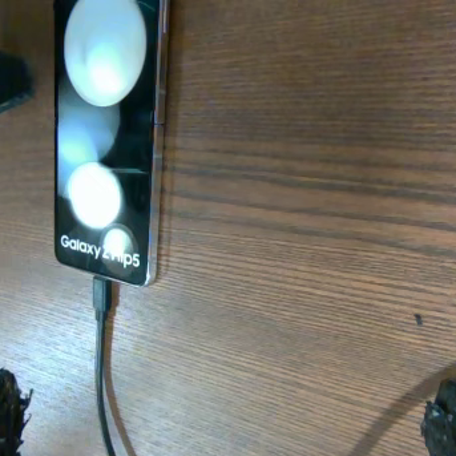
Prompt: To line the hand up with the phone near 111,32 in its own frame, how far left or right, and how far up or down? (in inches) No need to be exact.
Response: 2 in left, then 3 in up

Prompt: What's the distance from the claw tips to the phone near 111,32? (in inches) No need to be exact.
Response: 7 in

